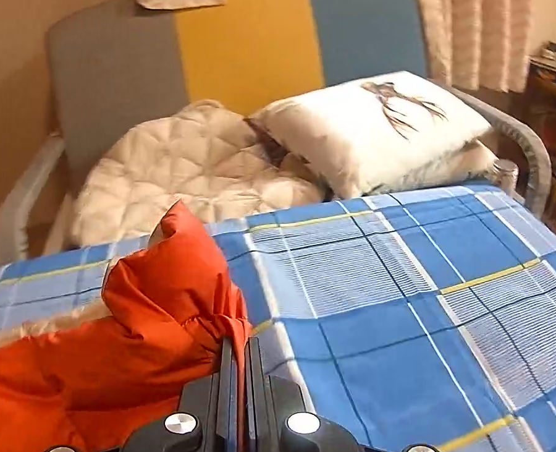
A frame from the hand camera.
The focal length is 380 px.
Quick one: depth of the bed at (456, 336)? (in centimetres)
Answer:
roughly 32.1cm
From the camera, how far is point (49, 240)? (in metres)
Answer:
roughly 0.846m
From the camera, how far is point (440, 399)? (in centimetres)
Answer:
roughly 26.8cm
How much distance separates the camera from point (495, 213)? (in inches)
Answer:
roughly 19.1in
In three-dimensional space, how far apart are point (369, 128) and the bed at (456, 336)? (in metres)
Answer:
roughly 0.508m
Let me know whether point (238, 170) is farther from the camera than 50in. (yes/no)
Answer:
no
